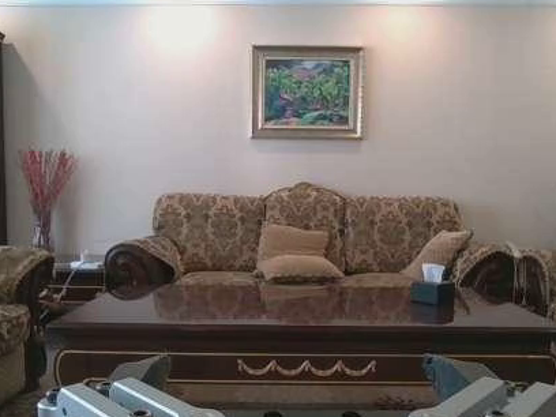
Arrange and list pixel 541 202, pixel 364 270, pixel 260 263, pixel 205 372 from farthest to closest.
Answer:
pixel 541 202, pixel 364 270, pixel 260 263, pixel 205 372

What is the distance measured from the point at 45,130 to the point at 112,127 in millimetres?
497

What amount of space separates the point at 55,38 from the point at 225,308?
2.894 metres

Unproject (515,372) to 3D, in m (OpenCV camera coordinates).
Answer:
(0.791, 0.548, 1.744)

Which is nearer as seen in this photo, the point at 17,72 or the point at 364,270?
the point at 364,270

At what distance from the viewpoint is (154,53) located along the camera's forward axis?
154.03 inches

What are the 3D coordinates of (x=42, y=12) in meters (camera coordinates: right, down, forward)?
(-1.703, -1.414, 3.920)

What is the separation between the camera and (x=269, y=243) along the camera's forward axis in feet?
11.440

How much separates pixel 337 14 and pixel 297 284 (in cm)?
208.2

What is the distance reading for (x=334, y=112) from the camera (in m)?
3.893

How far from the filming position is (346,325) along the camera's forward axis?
1730 millimetres

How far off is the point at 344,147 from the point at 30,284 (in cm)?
232.6

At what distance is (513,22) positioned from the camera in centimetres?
389.1

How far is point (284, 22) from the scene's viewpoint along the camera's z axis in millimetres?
3905

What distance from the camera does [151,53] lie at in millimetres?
3913

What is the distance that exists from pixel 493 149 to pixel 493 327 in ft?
8.044

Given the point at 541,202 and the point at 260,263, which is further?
the point at 541,202

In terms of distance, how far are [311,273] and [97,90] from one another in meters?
2.156

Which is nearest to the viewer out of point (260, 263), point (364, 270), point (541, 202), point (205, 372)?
point (205, 372)

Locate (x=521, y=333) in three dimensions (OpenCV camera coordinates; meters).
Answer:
(0.794, 0.408, 1.721)

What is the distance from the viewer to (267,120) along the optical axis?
12.797 feet

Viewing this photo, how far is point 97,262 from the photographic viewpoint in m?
3.131

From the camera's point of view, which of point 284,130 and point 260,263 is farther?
point 284,130
